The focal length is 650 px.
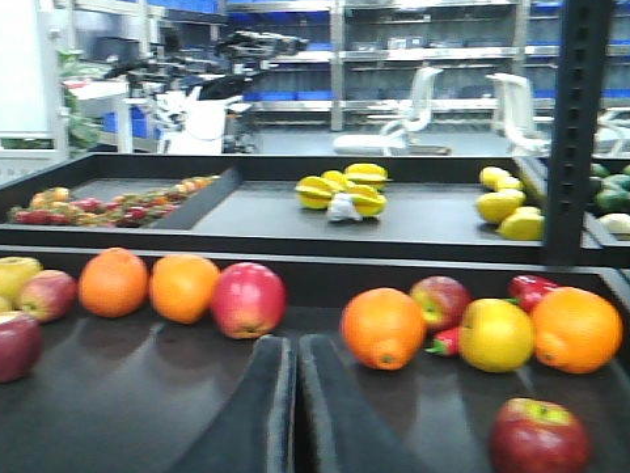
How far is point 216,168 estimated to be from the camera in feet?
5.794

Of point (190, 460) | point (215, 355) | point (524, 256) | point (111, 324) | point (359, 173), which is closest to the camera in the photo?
point (190, 460)

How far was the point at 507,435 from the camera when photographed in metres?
0.524

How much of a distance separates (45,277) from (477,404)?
591 mm

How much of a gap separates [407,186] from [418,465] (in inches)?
63.90

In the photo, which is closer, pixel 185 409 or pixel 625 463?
pixel 625 463

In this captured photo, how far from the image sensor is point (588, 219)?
3.570ft

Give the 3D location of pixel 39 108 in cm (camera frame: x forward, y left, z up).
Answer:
(168.1, 72.2, 33.7)

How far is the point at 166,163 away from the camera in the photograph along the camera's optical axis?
179.3cm

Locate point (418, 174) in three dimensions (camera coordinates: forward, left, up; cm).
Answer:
(169.9, -26.9, 16.1)

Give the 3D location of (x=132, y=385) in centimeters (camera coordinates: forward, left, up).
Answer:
(72.8, 20.5, -16.8)

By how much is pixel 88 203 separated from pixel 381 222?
25.75 inches

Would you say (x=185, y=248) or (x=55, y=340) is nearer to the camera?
(x=55, y=340)

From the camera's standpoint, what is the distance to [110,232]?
3.517 ft

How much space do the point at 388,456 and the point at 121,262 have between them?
2.817 feet

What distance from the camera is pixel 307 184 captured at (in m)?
1.475

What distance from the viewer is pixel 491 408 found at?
2.240ft

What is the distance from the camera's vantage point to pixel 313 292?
938 millimetres

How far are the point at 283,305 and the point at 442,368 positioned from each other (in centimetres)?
21.7

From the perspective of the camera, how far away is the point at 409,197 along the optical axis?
5.148 ft

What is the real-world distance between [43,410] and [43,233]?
1.590 ft

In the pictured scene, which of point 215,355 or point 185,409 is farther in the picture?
point 215,355

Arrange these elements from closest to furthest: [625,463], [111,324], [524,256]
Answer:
[625,463], [111,324], [524,256]
